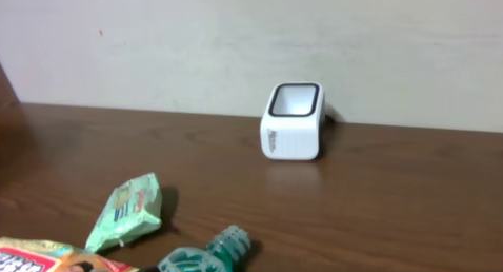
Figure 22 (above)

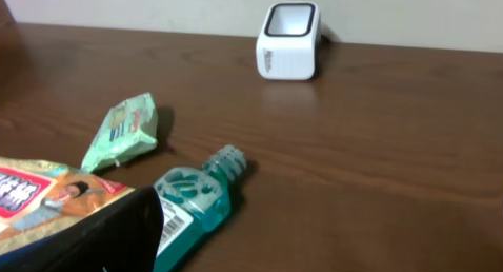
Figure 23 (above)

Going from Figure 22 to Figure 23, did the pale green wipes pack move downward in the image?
no

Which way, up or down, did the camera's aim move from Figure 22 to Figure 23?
down

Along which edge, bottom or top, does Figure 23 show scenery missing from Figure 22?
bottom

